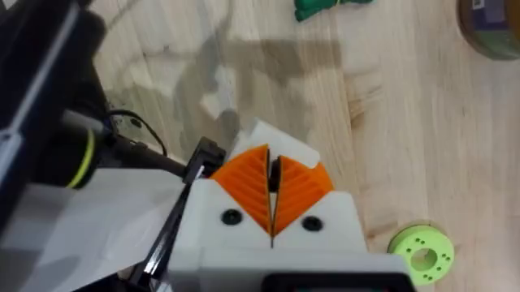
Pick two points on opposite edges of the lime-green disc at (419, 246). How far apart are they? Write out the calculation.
True span ≈ 9.2 cm
Edges: (403, 228), (444, 275)
Apparent span = √((444 - 403)² + (275 - 228)²) = 62 px
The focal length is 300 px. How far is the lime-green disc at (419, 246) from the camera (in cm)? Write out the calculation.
Distance = focal length × true span / apparent span = 300 × 9.2 / 62 = 44.5 cm
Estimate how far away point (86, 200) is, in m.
0.16
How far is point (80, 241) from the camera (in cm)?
16.5
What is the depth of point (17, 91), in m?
0.09
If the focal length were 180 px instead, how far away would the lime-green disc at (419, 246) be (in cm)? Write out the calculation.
Distance = focal length × true span / apparent span = 180 × 9.2 / 62 = 26.7 cm
